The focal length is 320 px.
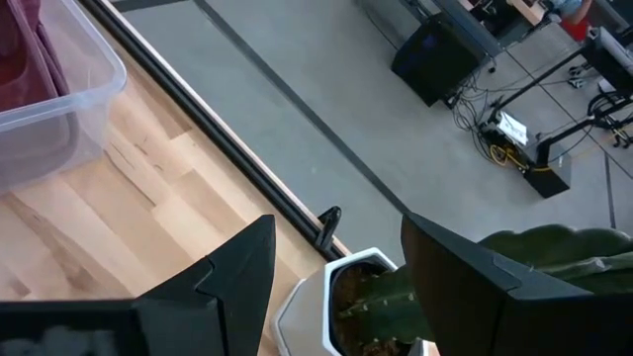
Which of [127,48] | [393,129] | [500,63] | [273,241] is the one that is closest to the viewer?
[273,241]

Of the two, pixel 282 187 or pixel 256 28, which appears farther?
pixel 256 28

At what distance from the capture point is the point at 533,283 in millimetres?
61

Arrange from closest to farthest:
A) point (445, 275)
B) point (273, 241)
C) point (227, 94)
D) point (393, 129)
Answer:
point (445, 275), point (273, 241), point (227, 94), point (393, 129)

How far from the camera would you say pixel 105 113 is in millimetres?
341

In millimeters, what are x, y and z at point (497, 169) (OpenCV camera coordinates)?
(1562, -68, 2768)

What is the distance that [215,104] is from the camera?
1636mm

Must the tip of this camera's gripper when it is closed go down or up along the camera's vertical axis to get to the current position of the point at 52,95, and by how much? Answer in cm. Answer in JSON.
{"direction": "up", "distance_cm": 9.8}

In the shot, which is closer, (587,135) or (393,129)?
(393,129)

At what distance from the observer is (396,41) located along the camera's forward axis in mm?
2914

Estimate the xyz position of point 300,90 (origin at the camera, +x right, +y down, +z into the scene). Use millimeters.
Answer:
(-101, -541, 2001)

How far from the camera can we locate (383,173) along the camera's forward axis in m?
2.039

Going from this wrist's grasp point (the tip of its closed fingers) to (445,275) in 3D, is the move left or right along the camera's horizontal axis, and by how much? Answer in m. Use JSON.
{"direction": "right", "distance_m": 0.021}

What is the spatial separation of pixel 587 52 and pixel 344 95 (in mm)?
1926

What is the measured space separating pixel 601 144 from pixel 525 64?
1.450 meters

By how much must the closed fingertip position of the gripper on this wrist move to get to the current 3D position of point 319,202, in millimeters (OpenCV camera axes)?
(8, 110, 1576)

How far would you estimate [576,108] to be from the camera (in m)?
3.842

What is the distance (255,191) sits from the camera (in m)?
0.497

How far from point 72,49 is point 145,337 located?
1.336ft

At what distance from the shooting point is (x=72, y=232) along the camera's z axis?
358mm

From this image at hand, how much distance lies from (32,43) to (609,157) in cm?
563.7

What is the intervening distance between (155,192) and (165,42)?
155.8 centimetres

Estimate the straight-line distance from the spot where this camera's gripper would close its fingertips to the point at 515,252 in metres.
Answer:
0.157

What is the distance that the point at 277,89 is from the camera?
1.905m

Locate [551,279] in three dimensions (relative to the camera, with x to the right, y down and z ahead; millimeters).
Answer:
(46, 20, 62)

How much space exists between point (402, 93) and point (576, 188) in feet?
7.645

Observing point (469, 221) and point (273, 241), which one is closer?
point (273, 241)
